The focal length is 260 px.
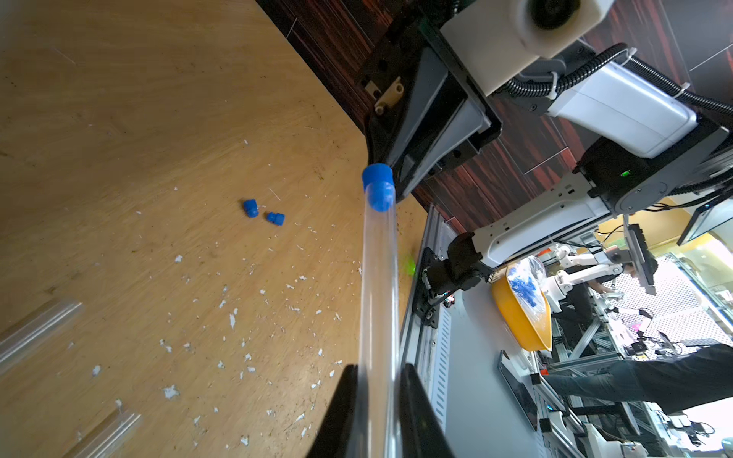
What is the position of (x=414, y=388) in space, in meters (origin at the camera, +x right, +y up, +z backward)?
(0.012, -0.046, -0.081)

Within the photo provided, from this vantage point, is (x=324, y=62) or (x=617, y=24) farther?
(x=324, y=62)

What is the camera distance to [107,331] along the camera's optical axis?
8.25 inches

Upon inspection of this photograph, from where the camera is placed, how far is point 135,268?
240 mm

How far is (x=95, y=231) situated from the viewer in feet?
0.76

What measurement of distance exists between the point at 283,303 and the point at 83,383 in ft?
0.57

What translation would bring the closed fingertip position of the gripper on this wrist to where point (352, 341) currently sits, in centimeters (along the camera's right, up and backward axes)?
(-3.4, -10.2, -28.7)

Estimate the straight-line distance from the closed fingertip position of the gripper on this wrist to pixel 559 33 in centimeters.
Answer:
16.6

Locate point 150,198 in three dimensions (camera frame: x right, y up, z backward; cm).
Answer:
(-24.2, 3.3, -27.5)

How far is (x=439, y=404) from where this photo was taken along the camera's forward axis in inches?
17.38

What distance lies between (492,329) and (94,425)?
76.5cm

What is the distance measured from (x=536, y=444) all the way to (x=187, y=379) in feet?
2.50

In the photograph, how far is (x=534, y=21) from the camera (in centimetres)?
12.5

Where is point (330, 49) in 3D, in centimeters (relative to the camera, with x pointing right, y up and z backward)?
(-11.7, 44.2, -66.4)

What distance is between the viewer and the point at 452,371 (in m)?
0.51

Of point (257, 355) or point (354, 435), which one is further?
point (257, 355)

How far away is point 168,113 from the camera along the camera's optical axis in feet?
1.10

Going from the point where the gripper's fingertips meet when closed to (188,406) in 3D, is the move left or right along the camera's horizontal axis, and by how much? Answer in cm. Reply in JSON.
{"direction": "left", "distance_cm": 16.3}

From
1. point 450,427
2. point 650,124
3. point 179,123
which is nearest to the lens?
point 650,124

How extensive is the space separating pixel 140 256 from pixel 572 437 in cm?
107.5

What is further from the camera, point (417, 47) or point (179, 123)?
point (179, 123)

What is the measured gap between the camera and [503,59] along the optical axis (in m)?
0.14

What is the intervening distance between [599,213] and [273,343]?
47.5 cm

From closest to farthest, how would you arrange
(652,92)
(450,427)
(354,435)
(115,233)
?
1. (354,435)
2. (115,233)
3. (652,92)
4. (450,427)

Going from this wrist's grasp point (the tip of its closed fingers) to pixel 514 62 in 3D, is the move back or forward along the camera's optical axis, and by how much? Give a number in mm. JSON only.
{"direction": "forward", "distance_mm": 47}

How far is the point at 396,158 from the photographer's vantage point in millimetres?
159

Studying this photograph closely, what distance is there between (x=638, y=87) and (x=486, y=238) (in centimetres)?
27.2
